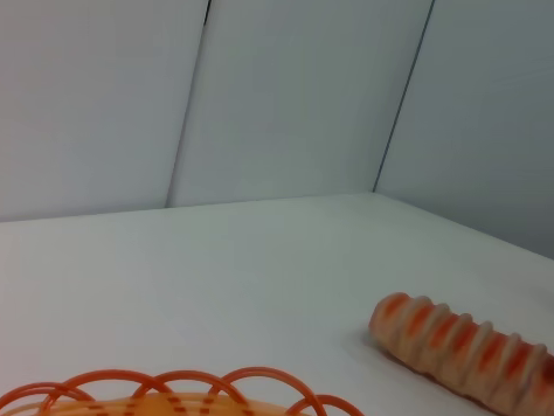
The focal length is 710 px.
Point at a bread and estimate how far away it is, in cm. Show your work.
Pixel: (480, 360)
Edge pixels: (468, 398), (496, 330)
Span in the image = √((496 − 468)² + (398 − 330)²) = 74 px
Physical span ≈ 4.6 cm
Depth = focal length × physical span / span in the image = 710 × 4.6 / 74 = 44.1 cm
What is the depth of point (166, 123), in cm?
63.8
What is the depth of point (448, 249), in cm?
77.3
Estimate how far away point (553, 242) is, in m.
0.87
